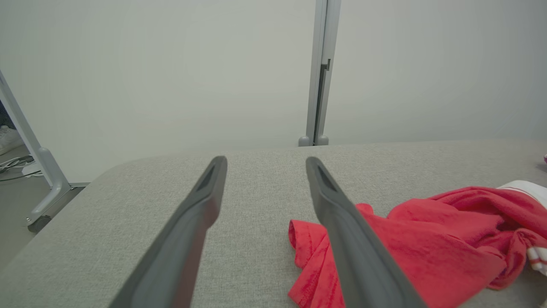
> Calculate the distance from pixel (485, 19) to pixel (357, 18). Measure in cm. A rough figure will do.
40
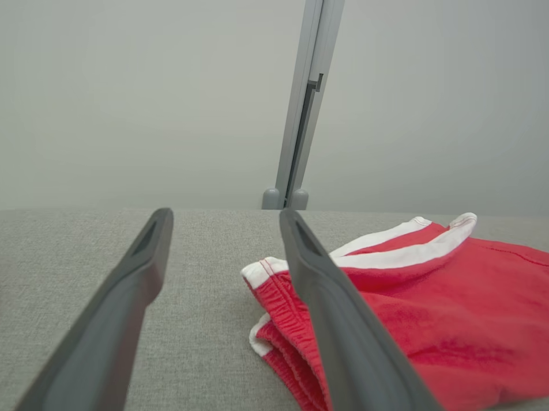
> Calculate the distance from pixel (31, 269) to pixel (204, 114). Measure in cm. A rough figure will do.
42
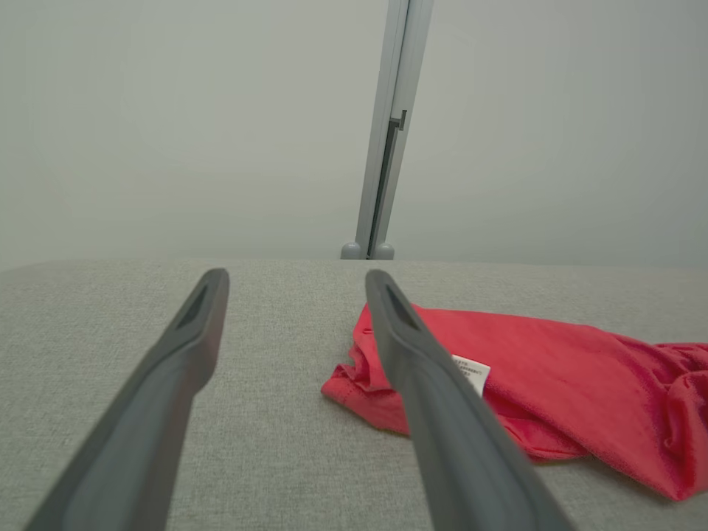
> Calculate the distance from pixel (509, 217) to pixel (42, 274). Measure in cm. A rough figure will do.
78
